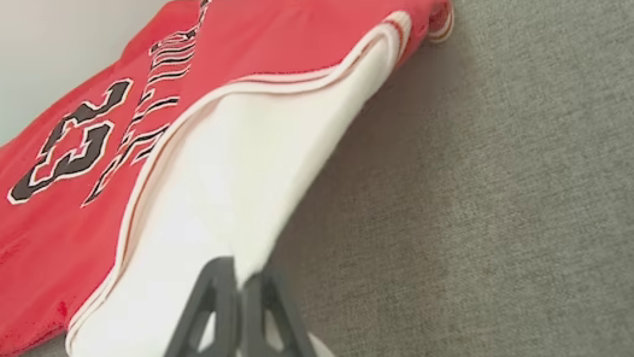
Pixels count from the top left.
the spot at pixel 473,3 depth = 9.8 in
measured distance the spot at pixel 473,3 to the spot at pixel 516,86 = 2.1 in
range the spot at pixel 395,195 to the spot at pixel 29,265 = 7.2 in
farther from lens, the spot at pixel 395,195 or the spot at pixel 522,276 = the spot at pixel 395,195
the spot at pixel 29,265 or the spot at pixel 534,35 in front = the spot at pixel 534,35
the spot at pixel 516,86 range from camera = 8.3 in
